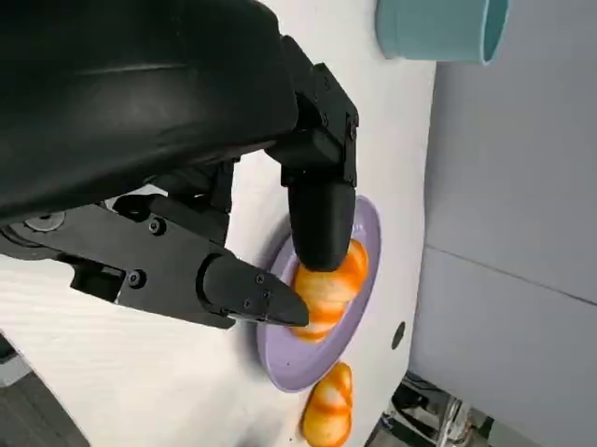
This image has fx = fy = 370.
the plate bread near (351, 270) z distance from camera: 0.335 meters.
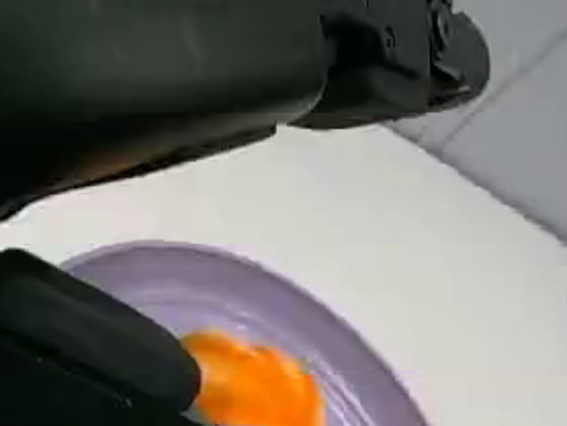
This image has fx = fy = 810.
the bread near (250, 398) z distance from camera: 0.255 meters.
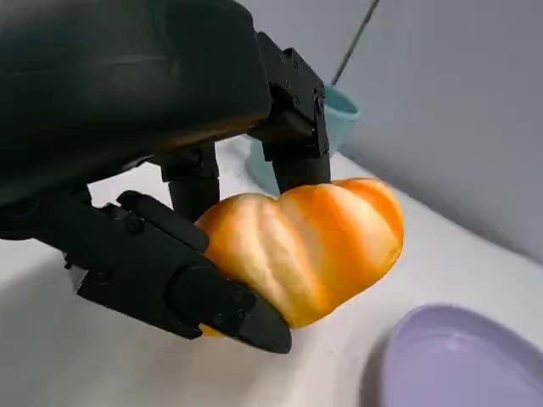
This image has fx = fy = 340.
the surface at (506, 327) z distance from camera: 0.264 meters.
